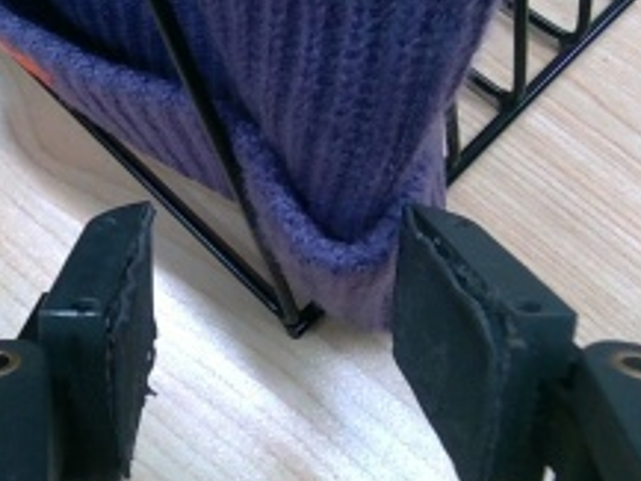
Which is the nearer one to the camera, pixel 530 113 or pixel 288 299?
pixel 288 299

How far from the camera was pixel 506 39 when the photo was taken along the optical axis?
20.7 centimetres

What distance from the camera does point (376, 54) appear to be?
0.089 meters

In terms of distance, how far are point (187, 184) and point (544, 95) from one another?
110 millimetres

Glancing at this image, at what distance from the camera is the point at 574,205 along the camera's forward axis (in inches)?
7.47

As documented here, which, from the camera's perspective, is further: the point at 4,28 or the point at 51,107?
the point at 51,107

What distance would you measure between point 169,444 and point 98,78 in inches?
3.42

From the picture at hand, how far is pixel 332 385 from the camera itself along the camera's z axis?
0.162m

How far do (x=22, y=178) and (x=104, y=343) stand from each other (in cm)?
12.3

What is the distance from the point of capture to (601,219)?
0.189m

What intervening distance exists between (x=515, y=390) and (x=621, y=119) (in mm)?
153

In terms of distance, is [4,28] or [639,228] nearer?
[4,28]

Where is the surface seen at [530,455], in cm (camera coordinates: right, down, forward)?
(2.3, 2.4, 7.7)

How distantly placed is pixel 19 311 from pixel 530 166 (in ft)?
0.480

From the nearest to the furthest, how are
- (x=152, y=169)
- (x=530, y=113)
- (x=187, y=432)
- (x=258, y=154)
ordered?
(x=258, y=154)
(x=187, y=432)
(x=152, y=169)
(x=530, y=113)

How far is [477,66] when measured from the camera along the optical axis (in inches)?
7.95

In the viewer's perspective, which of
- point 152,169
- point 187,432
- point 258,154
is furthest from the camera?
point 152,169

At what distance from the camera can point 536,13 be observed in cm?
21.0

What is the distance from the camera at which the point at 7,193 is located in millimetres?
168

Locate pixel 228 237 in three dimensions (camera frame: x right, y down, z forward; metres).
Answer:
(-0.025, -0.001, 0.171)

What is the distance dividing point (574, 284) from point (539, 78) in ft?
0.208

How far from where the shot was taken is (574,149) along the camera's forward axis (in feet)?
0.645

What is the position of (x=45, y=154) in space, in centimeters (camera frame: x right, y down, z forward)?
(-7.9, -2.5, 17.4)
